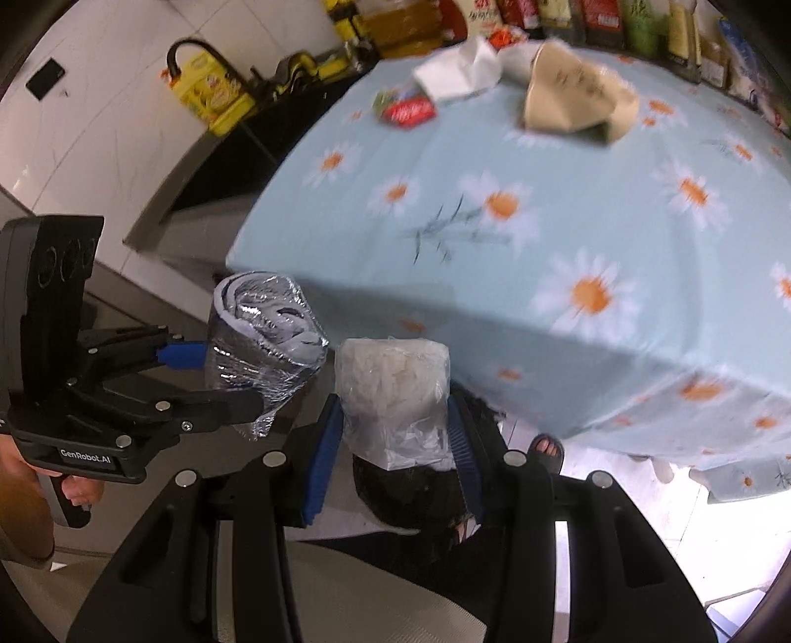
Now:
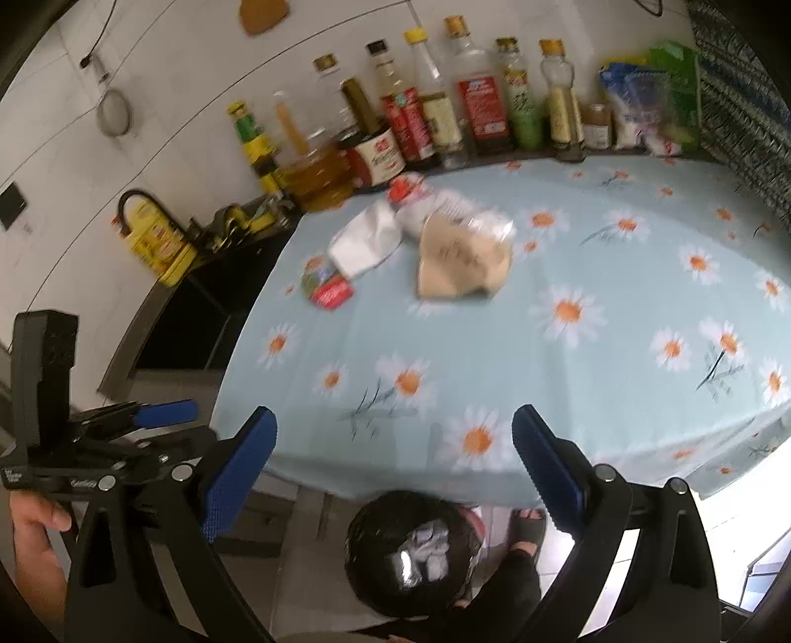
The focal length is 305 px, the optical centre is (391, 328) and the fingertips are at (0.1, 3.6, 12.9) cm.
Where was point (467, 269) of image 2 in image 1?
[589, 99]
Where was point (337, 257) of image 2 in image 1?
[422, 78]
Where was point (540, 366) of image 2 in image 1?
[667, 233]
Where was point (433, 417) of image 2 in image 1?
[532, 251]
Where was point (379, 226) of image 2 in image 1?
[478, 56]
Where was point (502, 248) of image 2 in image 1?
[630, 93]
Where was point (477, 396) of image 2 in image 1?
[593, 240]
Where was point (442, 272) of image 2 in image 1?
[556, 99]
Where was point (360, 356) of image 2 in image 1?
[438, 172]
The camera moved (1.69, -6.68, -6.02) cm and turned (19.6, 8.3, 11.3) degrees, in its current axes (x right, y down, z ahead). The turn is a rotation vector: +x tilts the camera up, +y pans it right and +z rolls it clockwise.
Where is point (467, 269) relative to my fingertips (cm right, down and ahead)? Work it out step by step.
In image 1: (589, 99)
Lens distortion: too large to triangulate
Estimated depth ≈ 24.6 cm
Right of the camera ≈ 6.3 cm
Down from the camera ≈ -4.9 cm
From the fingertips = (right, down, depth) - fingertips = (6.3, -4.9, 24.6) - (0.1, 3.6, 12.9) = (6.2, -8.5, 11.7) cm
Between the fingers? no
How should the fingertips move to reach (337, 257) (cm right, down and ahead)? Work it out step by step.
In image 1: (422, 78)
Lens distortion: too large to triangulate
Estimated depth ≈ 33.8 cm
Right of the camera ≈ -6.2 cm
Down from the camera ≈ -8.0 cm
From the fingertips = (right, down, depth) - fingertips = (-6.2, -8.0, 33.8) - (0.1, 3.6, 12.9) = (-6.3, -11.6, 20.9) cm
Between the fingers? no
